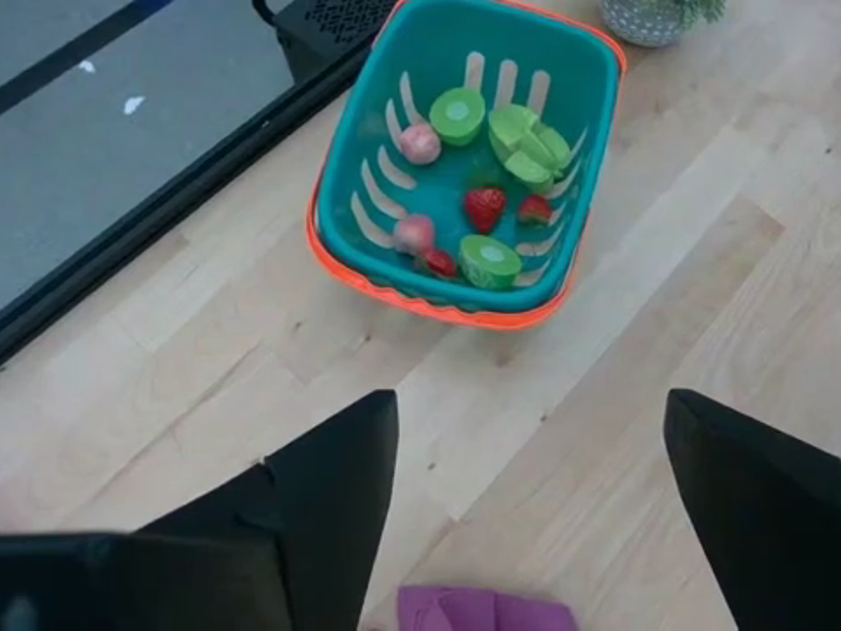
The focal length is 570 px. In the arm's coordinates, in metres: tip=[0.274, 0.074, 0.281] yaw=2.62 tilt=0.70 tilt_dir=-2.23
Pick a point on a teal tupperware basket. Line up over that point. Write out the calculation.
Teal tupperware basket: pixel (372, 106)
Where the gripper would land: (455, 492)
Error right in the image ~ -0.064 m
Error up in the image ~ 0.244 m
Image right, in the arm's axes = (cos(yaw), sin(yaw)) = (cos(2.62), sin(2.62)) = (-0.867, 0.498)
Image up, in the arm's axes = (-sin(yaw), cos(yaw)) = (-0.498, -0.867)
Move = error right * image right + error up * image up = -0.064 * (-0.867, 0.498) + 0.244 * (-0.498, -0.867) = (-0.066, -0.243) m
New position = tip + move = (0.274, 0.074) + (-0.066, -0.243) = (0.208, -0.169) m
Length of the move = sqrt((-0.066)**2 + (-0.243)**2) = 0.252 m
Lined up before moving (within 0.02 m)? 0.252 >= 0.02, so no
